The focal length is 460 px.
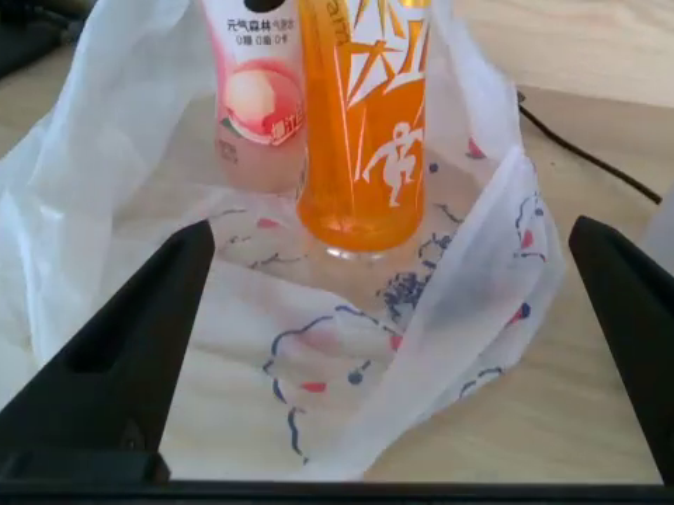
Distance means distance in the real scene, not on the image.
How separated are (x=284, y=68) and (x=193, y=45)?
9.0 centimetres

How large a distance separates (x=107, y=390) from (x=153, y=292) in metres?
0.03

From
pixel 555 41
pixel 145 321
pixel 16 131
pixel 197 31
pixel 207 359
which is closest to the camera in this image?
pixel 145 321

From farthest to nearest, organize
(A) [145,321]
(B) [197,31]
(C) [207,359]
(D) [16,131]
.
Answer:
(D) [16,131], (B) [197,31], (C) [207,359], (A) [145,321]

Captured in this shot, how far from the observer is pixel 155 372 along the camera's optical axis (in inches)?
3.47

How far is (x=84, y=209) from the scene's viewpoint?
8.36 inches

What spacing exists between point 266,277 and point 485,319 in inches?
4.42

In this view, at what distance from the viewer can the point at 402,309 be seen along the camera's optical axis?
8.86 inches

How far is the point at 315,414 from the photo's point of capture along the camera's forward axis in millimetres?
178

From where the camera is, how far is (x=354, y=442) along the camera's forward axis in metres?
0.16

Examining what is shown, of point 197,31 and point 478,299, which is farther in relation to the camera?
point 197,31

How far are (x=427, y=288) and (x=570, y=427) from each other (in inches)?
3.42

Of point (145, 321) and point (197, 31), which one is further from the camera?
point (197, 31)

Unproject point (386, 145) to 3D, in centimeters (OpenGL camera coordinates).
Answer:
(2.2, 4.8, -20.4)

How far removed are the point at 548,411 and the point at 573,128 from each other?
310 millimetres

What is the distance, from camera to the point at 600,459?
0.17 meters

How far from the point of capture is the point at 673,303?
0.09 meters

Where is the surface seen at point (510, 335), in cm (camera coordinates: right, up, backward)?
(7.8, -3.7, -20.1)

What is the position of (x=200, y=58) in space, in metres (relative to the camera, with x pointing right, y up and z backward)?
(-0.094, 0.134, -0.319)

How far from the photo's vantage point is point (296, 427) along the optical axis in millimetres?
173

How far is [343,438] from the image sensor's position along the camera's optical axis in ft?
0.54

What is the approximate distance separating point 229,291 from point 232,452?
9.0 cm

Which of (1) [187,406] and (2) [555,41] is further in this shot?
(2) [555,41]
